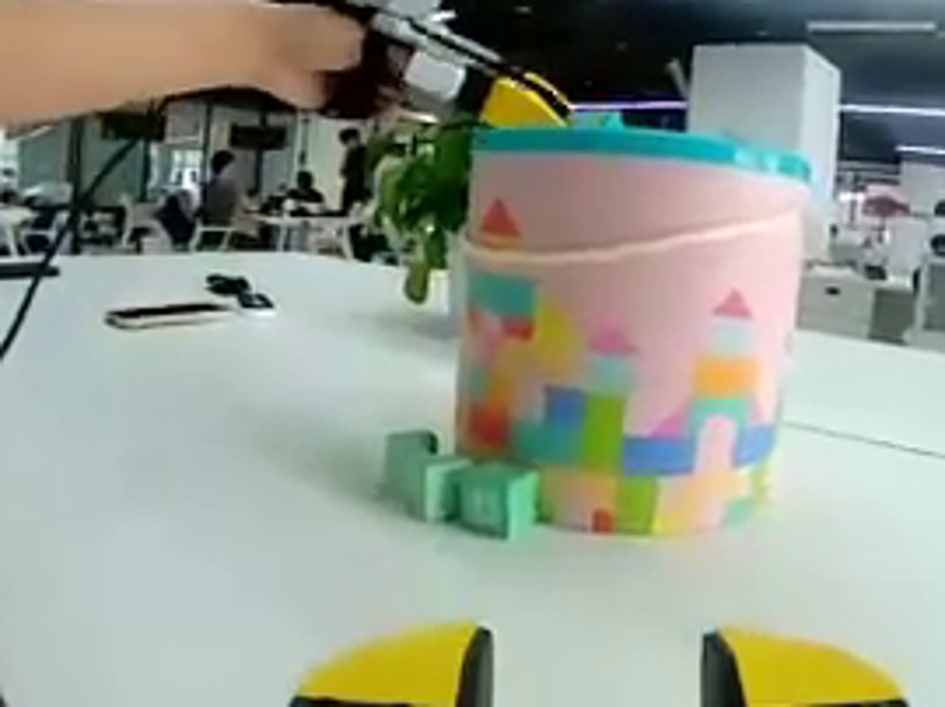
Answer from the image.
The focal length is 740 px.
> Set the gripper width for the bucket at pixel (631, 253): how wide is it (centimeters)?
17.3 cm
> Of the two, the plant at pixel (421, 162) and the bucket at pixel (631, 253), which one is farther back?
the plant
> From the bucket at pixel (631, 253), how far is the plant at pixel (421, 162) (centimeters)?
54.7 cm
